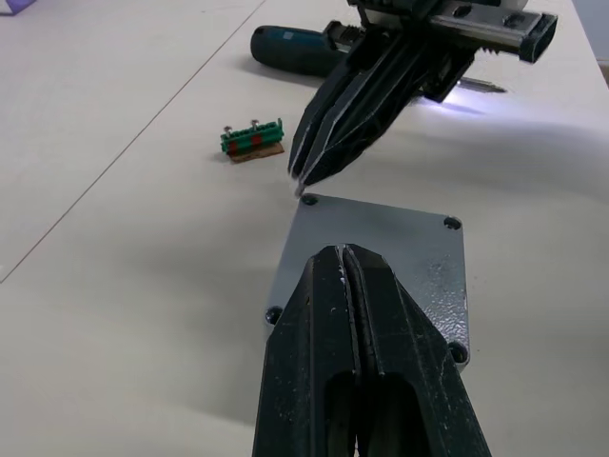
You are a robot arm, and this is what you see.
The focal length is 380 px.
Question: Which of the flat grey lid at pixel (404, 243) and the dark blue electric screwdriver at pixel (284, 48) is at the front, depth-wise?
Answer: the flat grey lid

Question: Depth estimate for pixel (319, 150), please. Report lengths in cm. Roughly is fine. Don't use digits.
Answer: sixteen centimetres

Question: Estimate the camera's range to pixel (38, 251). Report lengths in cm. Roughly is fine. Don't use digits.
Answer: twenty-three centimetres

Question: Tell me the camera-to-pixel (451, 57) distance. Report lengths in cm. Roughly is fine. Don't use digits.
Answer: seventeen centimetres

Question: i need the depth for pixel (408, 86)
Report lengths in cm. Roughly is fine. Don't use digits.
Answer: sixteen centimetres

